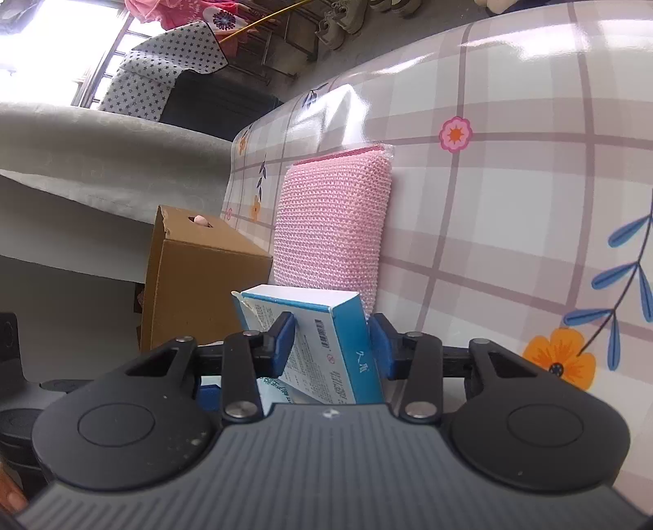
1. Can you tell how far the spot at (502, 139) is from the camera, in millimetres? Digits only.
127
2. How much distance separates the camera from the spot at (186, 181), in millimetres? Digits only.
881
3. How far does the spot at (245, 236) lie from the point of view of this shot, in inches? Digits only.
15.6
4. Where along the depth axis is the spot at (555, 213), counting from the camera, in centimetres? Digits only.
10.4
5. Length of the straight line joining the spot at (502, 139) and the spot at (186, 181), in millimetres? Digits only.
945
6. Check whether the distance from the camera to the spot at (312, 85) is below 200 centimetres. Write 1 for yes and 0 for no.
1
